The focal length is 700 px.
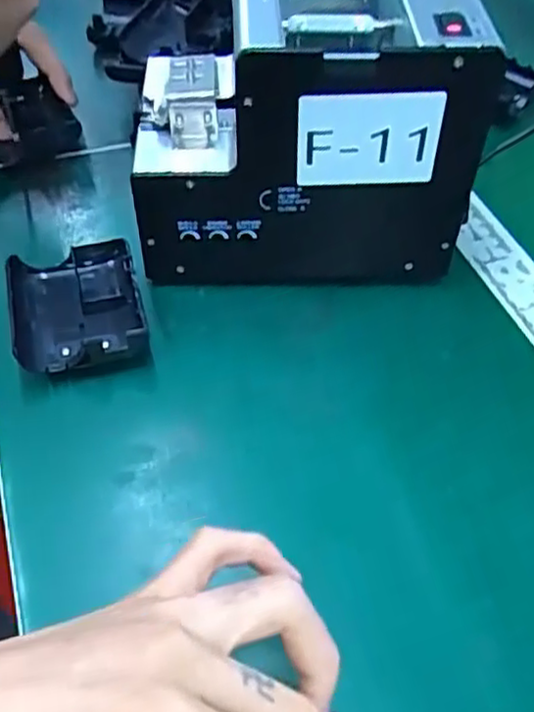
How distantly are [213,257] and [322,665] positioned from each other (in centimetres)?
24.0

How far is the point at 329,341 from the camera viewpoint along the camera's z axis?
0.401 m

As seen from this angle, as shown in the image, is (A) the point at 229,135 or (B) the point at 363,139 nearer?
(B) the point at 363,139

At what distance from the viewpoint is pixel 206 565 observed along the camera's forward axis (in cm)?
25.5

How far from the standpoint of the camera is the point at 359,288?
42.5 cm

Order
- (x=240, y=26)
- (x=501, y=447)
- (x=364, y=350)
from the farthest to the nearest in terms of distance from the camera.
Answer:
(x=364, y=350) → (x=501, y=447) → (x=240, y=26)

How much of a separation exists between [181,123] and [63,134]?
151mm

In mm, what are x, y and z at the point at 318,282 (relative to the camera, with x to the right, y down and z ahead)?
(31, -44, 423)

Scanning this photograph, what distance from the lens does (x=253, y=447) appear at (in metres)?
0.396

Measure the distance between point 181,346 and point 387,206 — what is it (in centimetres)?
14.0

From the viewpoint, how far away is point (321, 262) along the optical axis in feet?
1.345

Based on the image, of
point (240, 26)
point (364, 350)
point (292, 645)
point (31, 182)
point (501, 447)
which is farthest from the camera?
point (31, 182)

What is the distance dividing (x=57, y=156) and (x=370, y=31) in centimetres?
23.3

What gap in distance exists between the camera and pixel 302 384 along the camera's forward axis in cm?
39.7

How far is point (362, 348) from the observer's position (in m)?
0.400

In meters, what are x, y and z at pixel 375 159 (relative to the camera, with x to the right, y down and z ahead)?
(0.055, -0.100, 0.355)

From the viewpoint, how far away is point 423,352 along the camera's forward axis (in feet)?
1.300

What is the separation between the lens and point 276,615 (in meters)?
0.229

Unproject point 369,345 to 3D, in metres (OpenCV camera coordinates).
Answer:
(0.059, -0.006, 0.401)

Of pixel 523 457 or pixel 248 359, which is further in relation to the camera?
pixel 248 359

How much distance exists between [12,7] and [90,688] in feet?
1.078

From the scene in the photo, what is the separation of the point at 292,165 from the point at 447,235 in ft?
0.338
